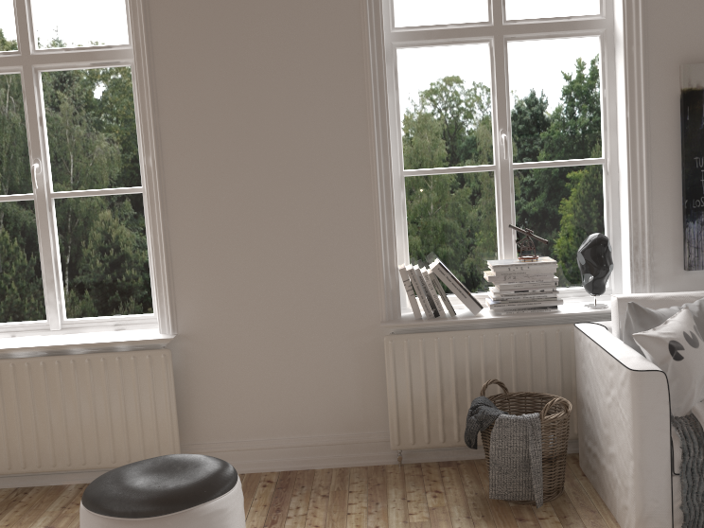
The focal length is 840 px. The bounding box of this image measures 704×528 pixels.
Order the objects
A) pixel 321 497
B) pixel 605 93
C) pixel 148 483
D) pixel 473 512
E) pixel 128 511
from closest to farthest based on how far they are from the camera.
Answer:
pixel 128 511 → pixel 148 483 → pixel 473 512 → pixel 321 497 → pixel 605 93

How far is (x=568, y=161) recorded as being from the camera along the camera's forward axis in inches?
153

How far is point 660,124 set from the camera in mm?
3676

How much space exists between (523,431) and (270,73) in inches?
73.2

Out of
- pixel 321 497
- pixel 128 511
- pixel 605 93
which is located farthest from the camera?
pixel 605 93

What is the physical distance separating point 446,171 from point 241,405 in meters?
1.44

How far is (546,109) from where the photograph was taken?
12.7 ft

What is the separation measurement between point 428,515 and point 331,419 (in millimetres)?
750

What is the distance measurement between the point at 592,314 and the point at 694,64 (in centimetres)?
117

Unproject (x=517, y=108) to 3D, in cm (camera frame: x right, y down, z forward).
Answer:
(77, -73, 389)

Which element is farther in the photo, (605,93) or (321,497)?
(605,93)

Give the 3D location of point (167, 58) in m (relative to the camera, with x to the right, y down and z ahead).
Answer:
(-0.81, -0.90, 3.70)

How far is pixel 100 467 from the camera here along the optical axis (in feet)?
12.6

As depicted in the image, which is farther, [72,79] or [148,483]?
[72,79]

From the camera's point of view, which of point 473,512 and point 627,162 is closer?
point 473,512

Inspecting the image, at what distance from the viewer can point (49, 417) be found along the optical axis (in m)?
3.82

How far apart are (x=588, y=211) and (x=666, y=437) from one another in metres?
1.39

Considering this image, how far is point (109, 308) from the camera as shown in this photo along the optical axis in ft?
13.3

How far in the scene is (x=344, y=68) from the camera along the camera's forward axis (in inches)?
145

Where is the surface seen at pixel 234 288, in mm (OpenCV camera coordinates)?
(-532, 109, 3812)

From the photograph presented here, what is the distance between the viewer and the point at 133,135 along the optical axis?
155 inches

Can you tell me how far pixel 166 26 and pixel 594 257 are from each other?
2.14 m

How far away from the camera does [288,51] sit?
3679 mm
